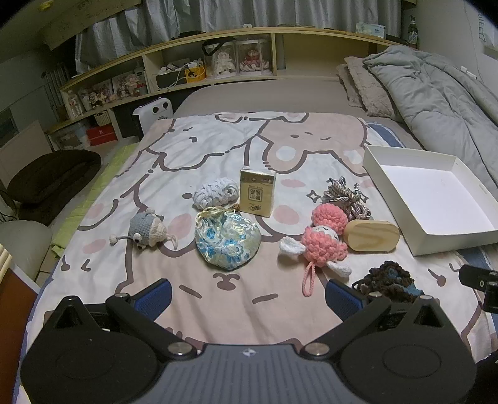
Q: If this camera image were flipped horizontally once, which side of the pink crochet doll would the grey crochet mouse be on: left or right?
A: Right.
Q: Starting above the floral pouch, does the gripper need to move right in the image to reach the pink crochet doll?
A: Yes.
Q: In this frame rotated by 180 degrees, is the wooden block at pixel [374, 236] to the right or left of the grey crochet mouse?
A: Left.
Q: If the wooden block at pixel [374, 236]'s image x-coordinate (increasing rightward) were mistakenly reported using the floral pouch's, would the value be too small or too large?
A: Too small.
